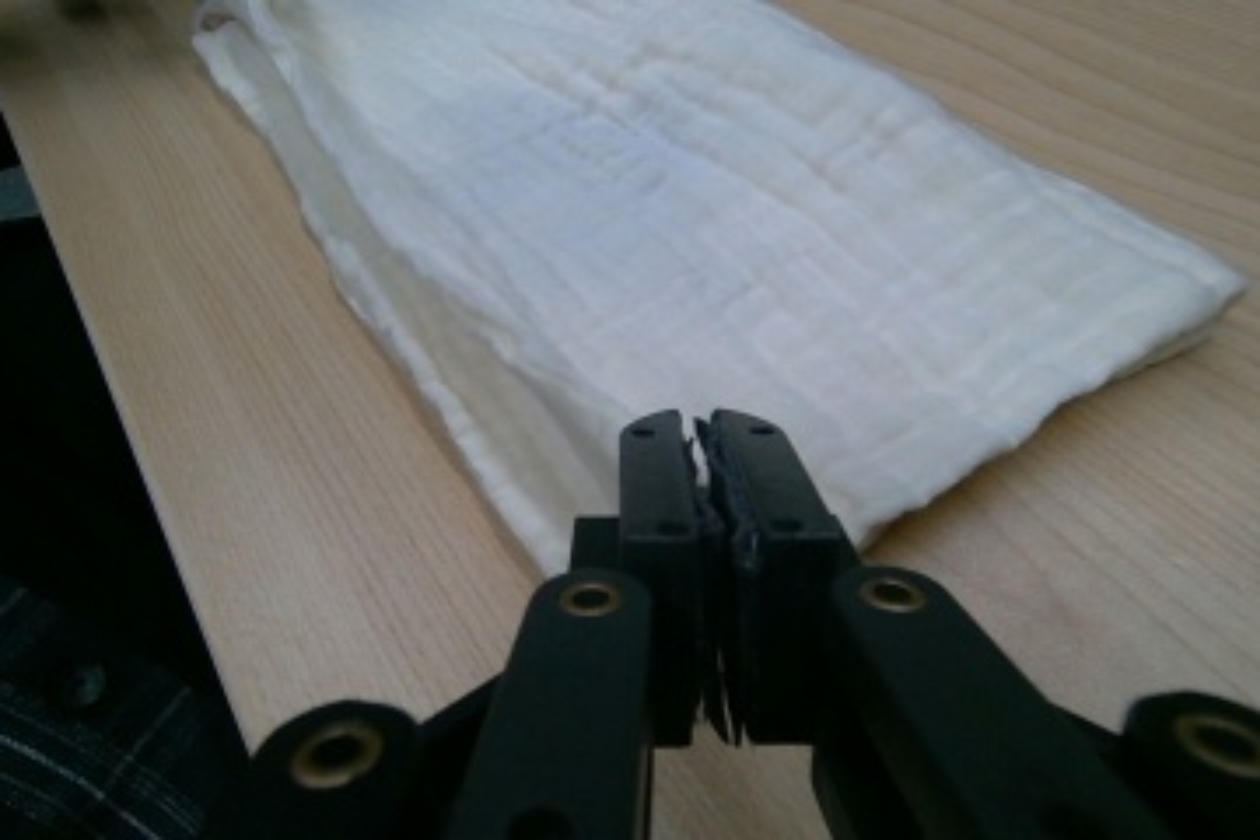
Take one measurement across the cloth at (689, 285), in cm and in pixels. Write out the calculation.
Actual span ≈ 19.4 cm
Opposite edges: (341, 285), (1240, 285)
Span in pixels = 1240 - 341 = 899 px
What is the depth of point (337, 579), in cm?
14.4
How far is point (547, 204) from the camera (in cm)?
19.6
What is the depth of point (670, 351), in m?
0.162
